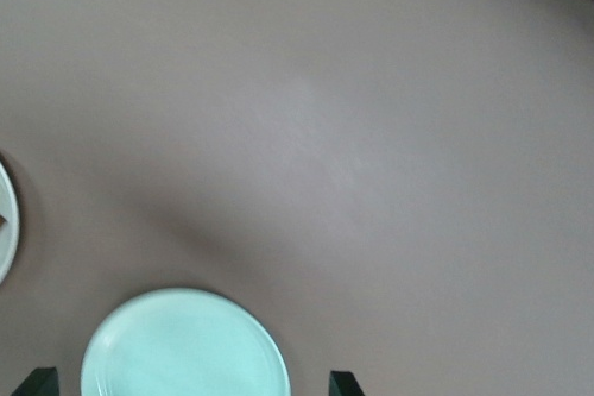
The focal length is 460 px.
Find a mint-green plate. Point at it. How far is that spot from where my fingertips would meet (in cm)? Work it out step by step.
Where the fingertips would meet: at (198, 382), depth ≈ 16.4 cm
Mint-green plate: at (184, 379), depth ≈ 45.3 cm
Ahead = object depth − fingertip depth = 45.3 − 16.4 = 28.9 cm
Right of the fingertips ≈ -3.3 cm
Down from the fingertips ≈ 10.3 cm
Distance = √(ahead² + right² + down²) = √(28.9² + (-3.3)² + 10.3²) = 30.9 cm
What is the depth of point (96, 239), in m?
0.452
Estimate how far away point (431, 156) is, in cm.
42.5
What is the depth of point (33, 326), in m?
0.465
